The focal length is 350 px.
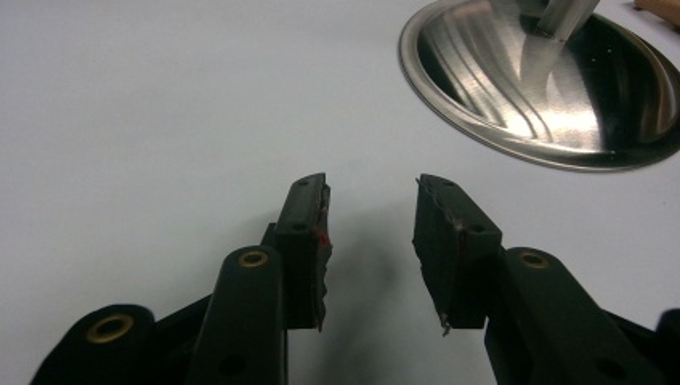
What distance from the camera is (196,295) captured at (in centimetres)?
10.9

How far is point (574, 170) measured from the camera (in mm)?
145

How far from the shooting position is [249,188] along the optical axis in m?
0.134

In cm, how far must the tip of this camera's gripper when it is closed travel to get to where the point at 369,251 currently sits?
2.0

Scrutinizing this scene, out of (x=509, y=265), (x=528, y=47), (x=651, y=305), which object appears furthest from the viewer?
(x=528, y=47)

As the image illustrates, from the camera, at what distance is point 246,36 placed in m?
0.191

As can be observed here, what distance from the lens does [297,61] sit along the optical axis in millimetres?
180

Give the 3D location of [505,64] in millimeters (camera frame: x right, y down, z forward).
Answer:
(85, -65, 177)

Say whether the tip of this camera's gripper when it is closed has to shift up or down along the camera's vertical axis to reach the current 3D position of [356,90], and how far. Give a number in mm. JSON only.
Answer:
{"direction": "up", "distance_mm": 51}

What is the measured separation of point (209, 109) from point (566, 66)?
0.177 meters

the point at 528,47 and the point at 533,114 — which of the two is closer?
the point at 533,114

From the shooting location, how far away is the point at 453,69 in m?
0.175

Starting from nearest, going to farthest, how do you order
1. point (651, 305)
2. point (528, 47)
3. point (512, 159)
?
point (651, 305) → point (512, 159) → point (528, 47)

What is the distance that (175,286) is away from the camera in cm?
11.1

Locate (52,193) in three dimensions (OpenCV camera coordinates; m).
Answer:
(-0.107, 0.000, 0.128)

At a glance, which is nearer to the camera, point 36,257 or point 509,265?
point 509,265

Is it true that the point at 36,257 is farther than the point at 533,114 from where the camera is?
No

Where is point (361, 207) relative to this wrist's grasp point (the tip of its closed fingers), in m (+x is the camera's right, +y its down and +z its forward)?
(-0.002, 0.004, 0.019)

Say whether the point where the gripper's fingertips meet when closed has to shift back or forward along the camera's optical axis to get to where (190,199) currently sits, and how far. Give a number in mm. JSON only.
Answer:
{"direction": "forward", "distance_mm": 18}

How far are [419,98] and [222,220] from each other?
4.20 inches

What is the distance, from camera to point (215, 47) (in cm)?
18.4

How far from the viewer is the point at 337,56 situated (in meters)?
0.184

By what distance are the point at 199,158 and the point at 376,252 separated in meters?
0.080

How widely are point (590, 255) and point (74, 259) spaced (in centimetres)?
17.7

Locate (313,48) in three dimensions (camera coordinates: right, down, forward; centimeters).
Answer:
(-1.4, -7.8, 18.7)

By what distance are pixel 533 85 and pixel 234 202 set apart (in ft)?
0.491

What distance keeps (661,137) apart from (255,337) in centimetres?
19.5
